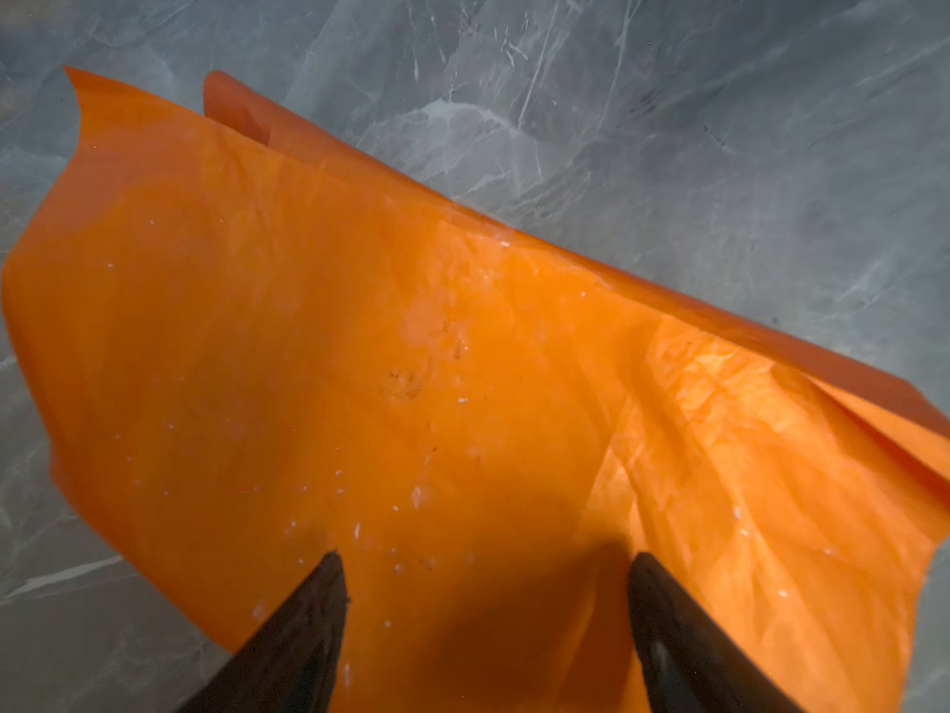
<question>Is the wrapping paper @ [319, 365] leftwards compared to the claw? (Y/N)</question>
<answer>Y</answer>
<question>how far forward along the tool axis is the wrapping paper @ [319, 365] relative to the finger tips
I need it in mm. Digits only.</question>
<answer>49</answer>
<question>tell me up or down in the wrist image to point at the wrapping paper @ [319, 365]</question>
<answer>up</answer>
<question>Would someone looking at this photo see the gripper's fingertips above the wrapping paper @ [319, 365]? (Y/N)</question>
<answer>N</answer>
